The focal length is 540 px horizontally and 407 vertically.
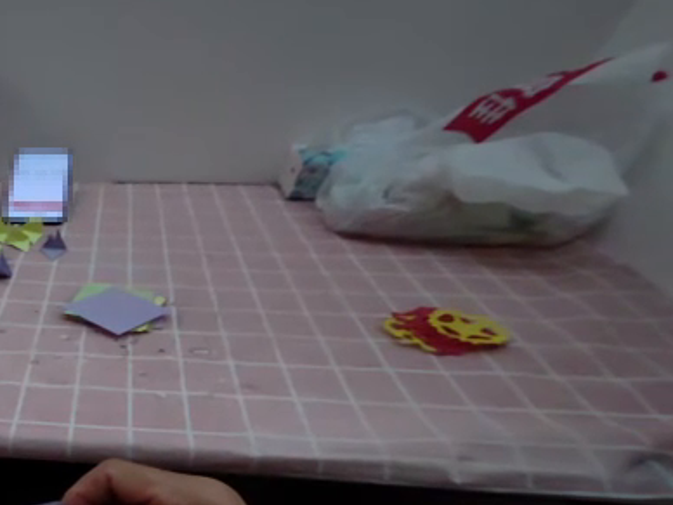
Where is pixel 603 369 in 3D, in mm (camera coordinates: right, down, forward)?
(192, 127, 560)

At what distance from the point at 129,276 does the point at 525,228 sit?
427 millimetres

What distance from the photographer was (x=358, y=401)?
17.04 inches

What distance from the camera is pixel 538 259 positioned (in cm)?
76.2

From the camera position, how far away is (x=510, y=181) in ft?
2.247

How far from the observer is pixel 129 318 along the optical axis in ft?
1.500

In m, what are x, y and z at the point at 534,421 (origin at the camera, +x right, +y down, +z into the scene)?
(0.129, 0.153, 0.458)

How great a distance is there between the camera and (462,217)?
29.84 inches

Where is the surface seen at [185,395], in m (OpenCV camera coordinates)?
(-0.088, 0.127, 0.385)

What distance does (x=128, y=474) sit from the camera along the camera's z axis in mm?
204

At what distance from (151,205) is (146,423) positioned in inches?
19.28

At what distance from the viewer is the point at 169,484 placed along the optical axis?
202mm

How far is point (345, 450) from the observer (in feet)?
1.228

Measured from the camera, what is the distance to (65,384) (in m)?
0.357

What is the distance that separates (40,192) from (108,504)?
0.583m
